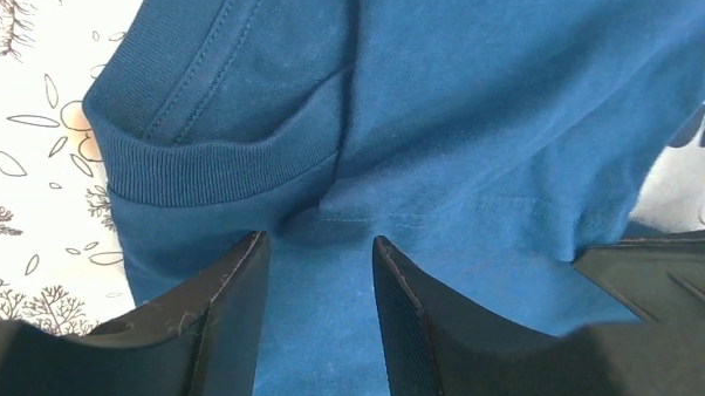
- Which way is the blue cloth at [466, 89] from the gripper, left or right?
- right
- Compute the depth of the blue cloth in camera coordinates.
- ~16 cm
